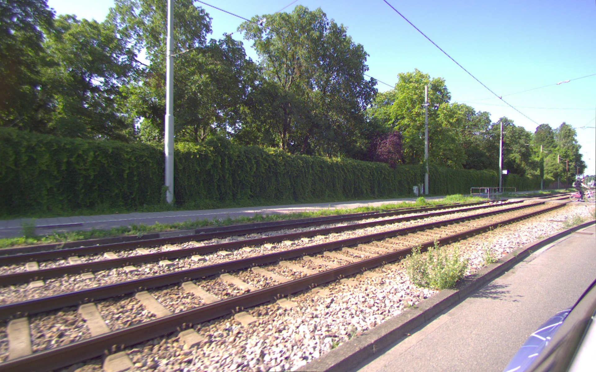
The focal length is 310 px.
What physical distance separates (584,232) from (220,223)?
37.7 ft

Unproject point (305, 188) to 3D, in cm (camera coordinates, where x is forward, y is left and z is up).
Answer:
(1902, -71, -35)

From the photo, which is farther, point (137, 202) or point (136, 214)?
point (137, 202)

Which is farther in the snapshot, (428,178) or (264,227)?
(428,178)

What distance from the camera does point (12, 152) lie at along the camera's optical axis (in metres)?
10.1

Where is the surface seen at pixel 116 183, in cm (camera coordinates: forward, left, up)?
(1218, 700, -2)

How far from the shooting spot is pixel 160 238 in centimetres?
820

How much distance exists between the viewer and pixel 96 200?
38.6 ft

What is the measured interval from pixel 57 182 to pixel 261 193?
8892mm

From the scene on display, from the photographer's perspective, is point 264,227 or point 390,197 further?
point 390,197

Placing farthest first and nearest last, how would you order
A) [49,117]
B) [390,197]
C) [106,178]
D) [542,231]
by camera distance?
[49,117]
[390,197]
[106,178]
[542,231]

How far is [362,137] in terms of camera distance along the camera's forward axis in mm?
29705

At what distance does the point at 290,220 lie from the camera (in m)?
11.4

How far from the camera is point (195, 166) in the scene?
1426 cm

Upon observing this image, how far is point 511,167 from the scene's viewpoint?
57.9m

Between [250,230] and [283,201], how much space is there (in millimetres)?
8124

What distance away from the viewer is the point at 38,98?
32.1 m

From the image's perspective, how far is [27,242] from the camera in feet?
21.8

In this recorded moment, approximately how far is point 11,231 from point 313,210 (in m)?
9.76

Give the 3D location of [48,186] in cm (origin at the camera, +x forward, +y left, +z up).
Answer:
(1071, 852, -13)

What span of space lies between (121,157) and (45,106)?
92.7 ft

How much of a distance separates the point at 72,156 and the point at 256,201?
8147 mm

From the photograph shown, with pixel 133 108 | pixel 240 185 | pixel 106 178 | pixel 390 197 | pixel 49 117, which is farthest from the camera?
pixel 49 117
